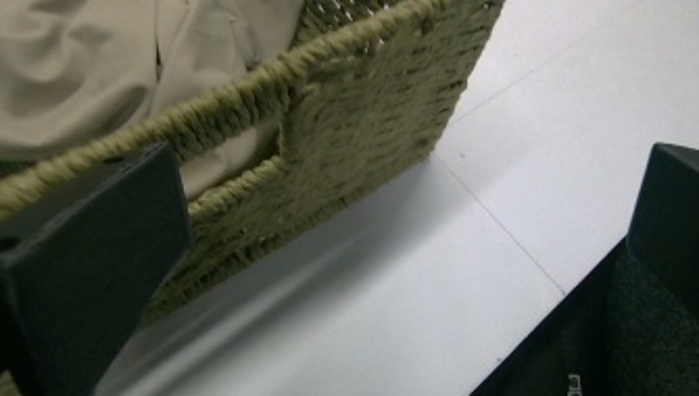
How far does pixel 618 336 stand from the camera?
251mm

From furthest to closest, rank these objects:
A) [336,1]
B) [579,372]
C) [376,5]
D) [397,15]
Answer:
1. [579,372]
2. [336,1]
3. [376,5]
4. [397,15]

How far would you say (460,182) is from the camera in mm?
238

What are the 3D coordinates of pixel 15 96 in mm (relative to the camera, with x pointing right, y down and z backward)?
(-132, -40, -187)

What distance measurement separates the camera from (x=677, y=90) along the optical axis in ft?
0.964

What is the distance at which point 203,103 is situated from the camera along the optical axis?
108mm

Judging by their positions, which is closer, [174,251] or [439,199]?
[174,251]

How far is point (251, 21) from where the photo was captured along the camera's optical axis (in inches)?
10.25

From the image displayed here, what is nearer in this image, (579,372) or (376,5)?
(376,5)

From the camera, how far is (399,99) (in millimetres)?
167

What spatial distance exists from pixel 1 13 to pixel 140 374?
0.511 ft

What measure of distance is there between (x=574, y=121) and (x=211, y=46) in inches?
8.25

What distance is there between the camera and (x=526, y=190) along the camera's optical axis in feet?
0.791

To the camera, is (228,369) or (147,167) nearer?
(147,167)

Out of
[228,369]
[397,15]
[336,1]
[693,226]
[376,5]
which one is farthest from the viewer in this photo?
[336,1]

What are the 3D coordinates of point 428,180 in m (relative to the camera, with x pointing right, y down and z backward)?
(0.042, -0.009, -0.236)

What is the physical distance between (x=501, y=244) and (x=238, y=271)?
128 millimetres

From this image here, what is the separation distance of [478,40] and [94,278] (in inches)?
5.81

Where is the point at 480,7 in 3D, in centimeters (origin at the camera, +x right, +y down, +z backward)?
(4.3, -6.3, -14.6)

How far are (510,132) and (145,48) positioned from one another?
0.191m

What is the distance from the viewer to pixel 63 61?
0.622 feet

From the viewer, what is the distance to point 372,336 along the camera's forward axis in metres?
0.196

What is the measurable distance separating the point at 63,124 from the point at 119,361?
0.095 m
